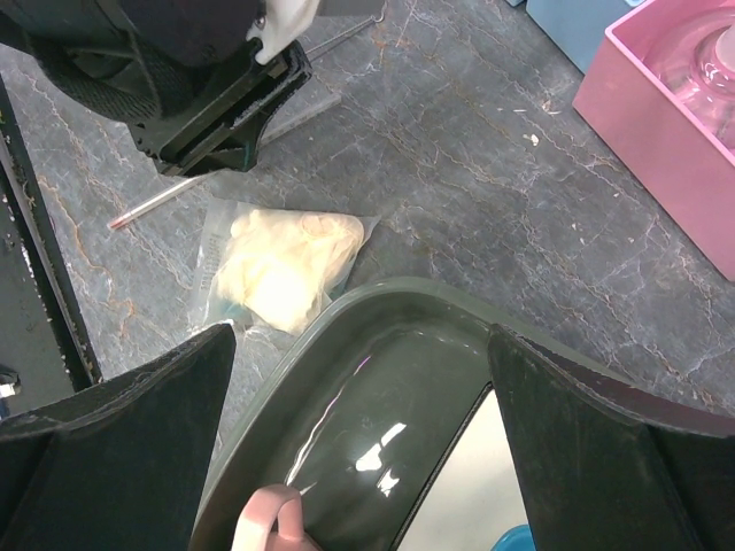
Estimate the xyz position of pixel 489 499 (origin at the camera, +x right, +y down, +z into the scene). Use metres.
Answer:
(0.066, 0.119, 0.237)

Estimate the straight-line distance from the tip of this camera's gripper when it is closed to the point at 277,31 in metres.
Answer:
0.135

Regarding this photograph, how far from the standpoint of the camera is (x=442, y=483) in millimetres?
240

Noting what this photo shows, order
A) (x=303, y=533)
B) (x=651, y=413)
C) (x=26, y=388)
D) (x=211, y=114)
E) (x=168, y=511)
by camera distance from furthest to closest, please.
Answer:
(x=26, y=388), (x=303, y=533), (x=211, y=114), (x=168, y=511), (x=651, y=413)

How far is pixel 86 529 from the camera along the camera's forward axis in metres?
0.072

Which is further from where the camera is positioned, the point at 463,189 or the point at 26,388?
the point at 26,388

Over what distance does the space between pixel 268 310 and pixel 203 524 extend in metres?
0.125

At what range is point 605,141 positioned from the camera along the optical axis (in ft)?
0.938

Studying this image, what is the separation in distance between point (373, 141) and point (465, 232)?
3.65 inches

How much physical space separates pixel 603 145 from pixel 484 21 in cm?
12.4

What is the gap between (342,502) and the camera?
0.281m

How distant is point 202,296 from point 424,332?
148 mm

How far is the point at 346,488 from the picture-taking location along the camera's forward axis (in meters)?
0.282

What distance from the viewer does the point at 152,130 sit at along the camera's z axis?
0.227 meters

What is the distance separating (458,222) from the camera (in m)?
0.299

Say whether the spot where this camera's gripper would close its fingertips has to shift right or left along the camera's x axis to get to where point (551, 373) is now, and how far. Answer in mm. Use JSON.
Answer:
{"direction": "right", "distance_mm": 44}

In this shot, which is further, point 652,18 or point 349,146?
point 349,146

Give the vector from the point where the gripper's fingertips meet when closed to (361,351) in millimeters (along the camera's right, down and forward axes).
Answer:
(-1, 28, 141)

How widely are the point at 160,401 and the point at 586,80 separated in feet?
0.931

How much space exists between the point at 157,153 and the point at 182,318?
0.137 metres

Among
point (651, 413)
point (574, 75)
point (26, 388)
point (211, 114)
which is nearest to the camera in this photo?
point (651, 413)

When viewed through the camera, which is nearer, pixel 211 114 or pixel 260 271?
pixel 211 114

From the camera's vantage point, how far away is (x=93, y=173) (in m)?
0.359

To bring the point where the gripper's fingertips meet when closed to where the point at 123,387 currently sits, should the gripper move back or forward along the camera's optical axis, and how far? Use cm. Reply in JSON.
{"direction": "back", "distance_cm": 5.5}

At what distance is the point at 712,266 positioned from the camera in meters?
0.267

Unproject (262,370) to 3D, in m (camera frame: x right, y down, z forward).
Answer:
(-0.071, 0.064, 0.307)

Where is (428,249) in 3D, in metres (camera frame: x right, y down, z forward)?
(0.042, -0.018, 0.300)
